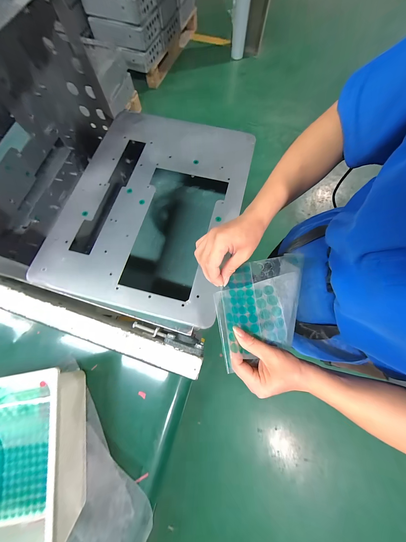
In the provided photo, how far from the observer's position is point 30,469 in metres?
0.349

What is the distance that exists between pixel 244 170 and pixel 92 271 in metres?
0.365

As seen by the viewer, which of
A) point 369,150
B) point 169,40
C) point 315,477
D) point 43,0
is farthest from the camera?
point 169,40

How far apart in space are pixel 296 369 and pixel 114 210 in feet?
1.337

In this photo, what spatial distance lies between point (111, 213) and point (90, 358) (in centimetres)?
32.5

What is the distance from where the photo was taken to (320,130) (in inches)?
10.28

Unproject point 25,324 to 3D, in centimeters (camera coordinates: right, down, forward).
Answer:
(-41.5, 12.5, 43.5)

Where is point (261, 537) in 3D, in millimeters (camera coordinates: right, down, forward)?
(329, 1490, 1039)

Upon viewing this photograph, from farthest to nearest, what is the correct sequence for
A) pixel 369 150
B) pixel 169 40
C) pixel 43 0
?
pixel 169 40 > pixel 43 0 > pixel 369 150

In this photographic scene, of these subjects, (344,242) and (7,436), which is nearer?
(344,242)

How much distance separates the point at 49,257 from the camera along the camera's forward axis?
34.7cm

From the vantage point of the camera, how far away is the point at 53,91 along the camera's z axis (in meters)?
0.444

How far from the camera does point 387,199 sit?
18.9 centimetres

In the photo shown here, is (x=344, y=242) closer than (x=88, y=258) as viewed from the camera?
Yes

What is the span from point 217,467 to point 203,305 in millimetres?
1368

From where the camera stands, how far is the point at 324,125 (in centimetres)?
25.8

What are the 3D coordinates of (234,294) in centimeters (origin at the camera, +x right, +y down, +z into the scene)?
(4.6, 3.6, 27.7)

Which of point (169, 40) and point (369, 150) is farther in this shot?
point (169, 40)

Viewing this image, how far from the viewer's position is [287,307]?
0.265 m

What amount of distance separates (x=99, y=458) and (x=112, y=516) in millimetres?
95

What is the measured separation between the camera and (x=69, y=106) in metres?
0.478

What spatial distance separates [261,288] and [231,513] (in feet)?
5.060

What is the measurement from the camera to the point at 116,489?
0.334 meters
